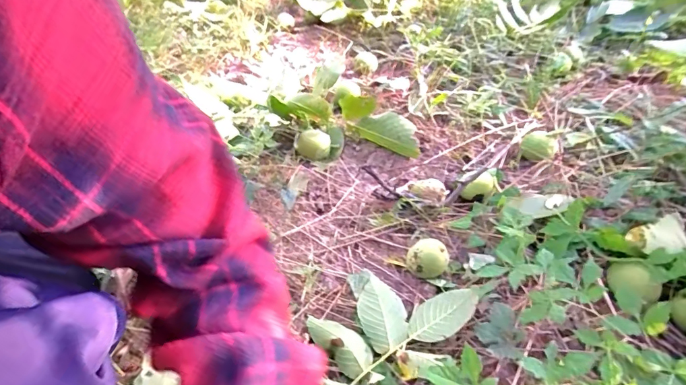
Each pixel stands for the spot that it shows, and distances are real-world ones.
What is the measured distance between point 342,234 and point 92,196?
45.0cm

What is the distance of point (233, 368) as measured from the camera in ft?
0.77

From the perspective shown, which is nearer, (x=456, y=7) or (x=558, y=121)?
(x=558, y=121)

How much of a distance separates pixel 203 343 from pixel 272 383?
0.04 metres

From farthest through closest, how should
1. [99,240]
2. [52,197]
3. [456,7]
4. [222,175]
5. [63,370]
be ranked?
[456,7]
[222,175]
[99,240]
[52,197]
[63,370]

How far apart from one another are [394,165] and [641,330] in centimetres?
40.2

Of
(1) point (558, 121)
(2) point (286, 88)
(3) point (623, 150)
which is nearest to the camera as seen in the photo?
(3) point (623, 150)

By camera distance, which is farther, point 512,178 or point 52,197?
point 512,178

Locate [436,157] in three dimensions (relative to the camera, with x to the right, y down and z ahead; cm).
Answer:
(15.4, -5.9, 70.9)

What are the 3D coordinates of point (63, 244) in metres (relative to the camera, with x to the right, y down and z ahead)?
(-0.144, 0.027, 0.220)

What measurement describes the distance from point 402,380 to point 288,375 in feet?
0.78

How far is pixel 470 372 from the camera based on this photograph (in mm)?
374

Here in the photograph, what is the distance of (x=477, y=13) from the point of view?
1.04 metres

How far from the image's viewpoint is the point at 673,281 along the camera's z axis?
0.46 metres

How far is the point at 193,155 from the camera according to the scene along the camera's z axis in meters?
0.23

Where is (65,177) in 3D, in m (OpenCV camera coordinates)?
(-0.113, -0.006, 0.174)

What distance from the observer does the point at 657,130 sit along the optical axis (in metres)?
0.64

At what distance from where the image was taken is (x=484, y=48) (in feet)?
3.08

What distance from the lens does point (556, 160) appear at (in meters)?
0.69

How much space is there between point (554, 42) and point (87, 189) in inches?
40.43

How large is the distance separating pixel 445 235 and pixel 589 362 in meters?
0.24

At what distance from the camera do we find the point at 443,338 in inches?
17.94

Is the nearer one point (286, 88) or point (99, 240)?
point (99, 240)
